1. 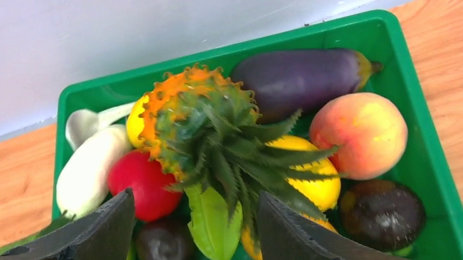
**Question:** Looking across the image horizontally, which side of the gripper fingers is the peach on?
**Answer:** Right.

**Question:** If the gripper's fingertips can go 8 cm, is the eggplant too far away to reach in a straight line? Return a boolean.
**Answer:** True

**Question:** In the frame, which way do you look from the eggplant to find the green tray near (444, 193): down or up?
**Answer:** Down.

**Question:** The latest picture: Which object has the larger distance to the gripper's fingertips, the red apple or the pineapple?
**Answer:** The red apple.

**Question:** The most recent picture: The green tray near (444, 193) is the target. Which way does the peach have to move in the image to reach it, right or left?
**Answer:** Right.

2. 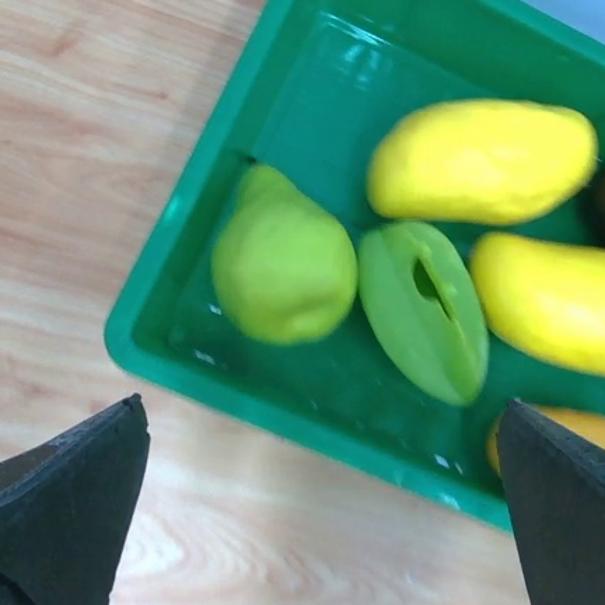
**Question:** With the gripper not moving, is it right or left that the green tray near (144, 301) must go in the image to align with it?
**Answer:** Right.

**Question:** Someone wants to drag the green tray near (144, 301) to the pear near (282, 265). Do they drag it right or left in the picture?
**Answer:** Right.

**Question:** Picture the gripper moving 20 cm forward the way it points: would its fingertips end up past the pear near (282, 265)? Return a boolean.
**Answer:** True

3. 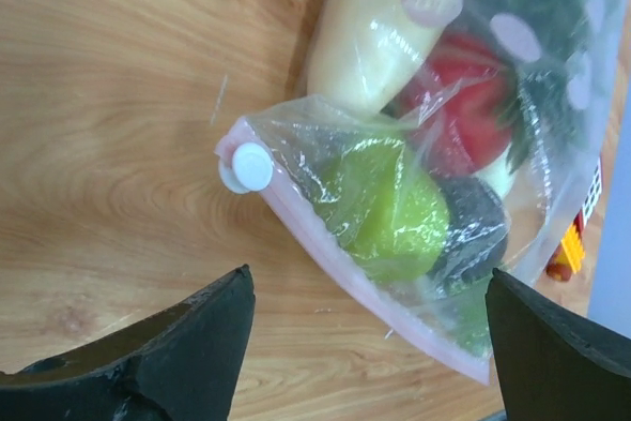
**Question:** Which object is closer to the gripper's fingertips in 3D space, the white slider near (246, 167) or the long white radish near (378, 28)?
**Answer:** The white slider.

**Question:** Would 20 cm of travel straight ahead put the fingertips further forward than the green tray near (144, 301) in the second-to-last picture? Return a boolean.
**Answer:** True

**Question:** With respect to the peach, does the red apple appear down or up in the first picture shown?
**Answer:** Down.

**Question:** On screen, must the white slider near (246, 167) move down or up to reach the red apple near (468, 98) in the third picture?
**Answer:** Up.

